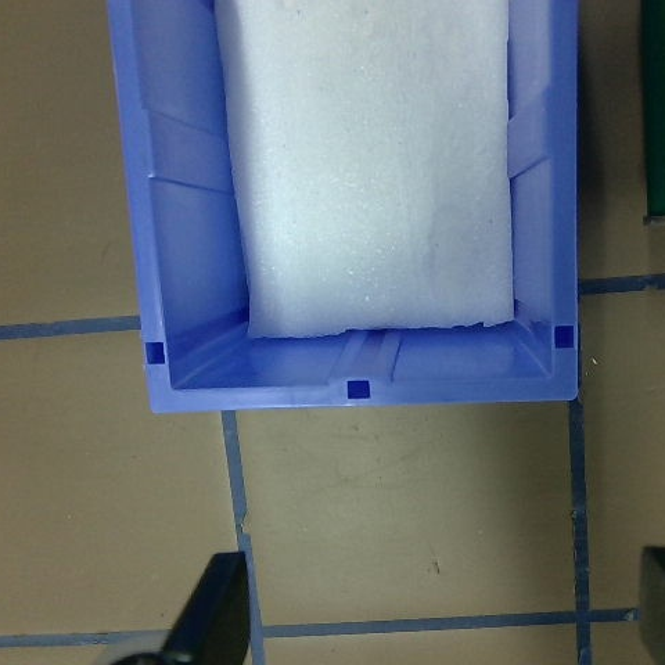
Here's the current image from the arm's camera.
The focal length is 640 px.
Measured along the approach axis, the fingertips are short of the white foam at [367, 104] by 9.4 in.
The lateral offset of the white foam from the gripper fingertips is 1.1 in left.
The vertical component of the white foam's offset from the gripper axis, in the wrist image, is 6.6 in up.
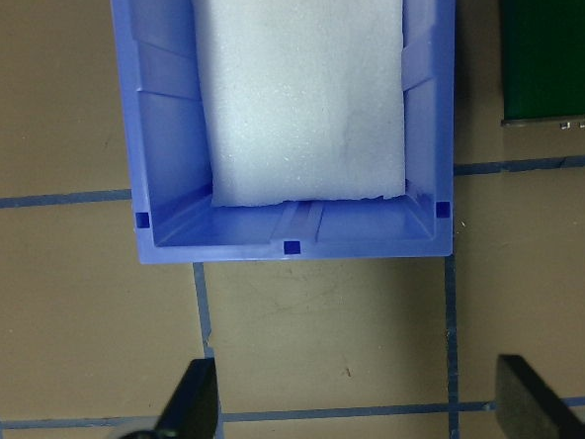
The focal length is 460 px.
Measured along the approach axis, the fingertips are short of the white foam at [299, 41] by 9.0 in.
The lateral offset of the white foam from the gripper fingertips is 1.1 in left.
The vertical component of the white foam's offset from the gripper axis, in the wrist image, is 6.4 in up.
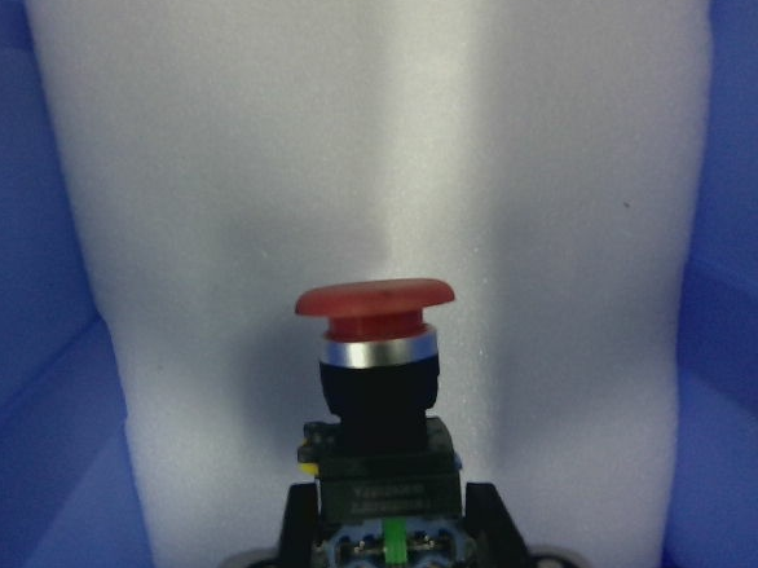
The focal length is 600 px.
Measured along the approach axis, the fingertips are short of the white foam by 0.5 in.
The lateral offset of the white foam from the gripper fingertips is 1.3 in left.
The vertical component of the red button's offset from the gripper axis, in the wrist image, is 2.3 in up.
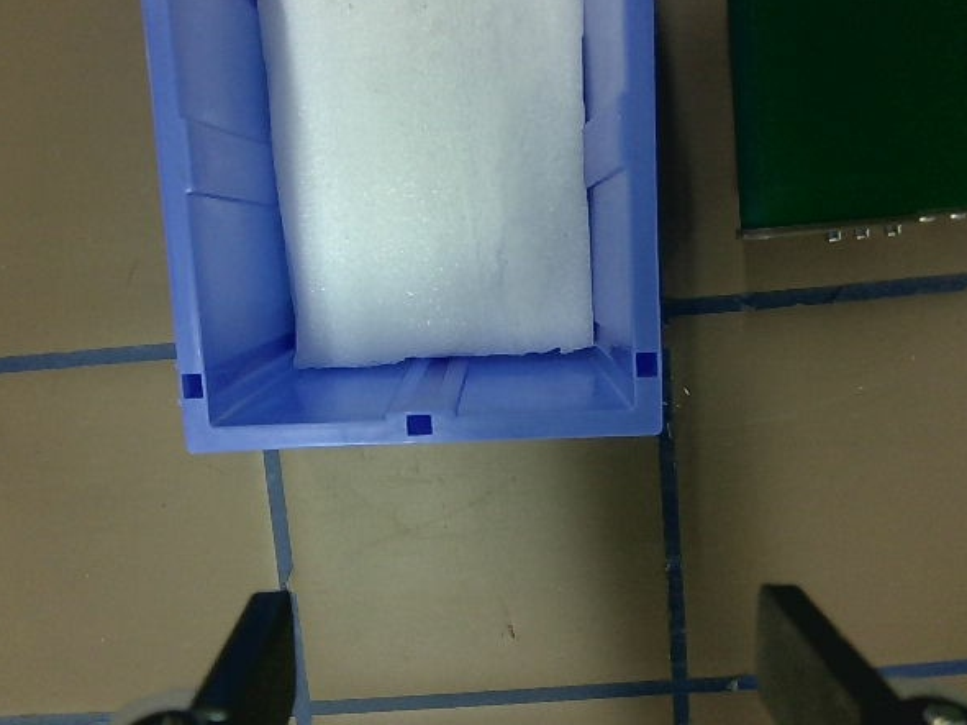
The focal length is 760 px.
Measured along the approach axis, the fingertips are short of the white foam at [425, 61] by 10.3 in.
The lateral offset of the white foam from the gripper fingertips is 1.3 in left.
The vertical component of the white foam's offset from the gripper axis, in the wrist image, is 6.8 in up.
